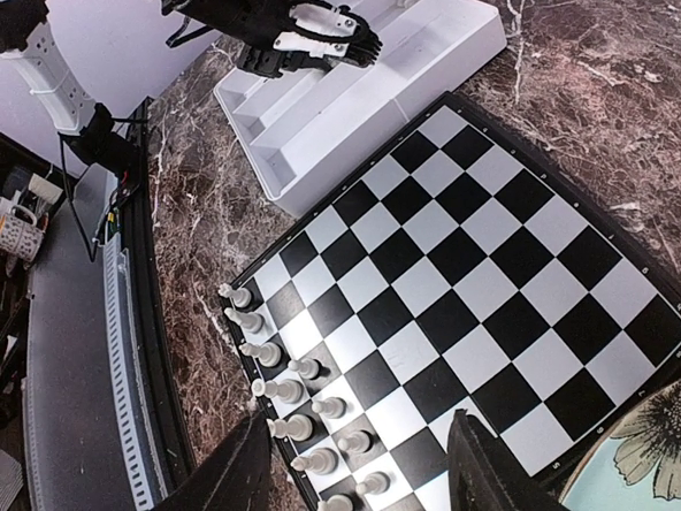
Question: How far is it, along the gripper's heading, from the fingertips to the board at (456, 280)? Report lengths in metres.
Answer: ~0.154 metres.

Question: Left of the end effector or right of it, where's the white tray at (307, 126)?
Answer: Left.

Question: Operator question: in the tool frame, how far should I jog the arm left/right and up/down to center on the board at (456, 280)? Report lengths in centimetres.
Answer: Right by 6.4 centimetres / down by 4.8 centimetres.

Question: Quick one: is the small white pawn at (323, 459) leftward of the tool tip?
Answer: Yes.

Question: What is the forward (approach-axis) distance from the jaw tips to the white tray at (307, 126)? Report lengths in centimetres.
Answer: ~35.9 centimetres.

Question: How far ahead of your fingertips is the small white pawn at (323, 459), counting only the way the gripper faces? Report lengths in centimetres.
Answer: ~8.5 centimetres.

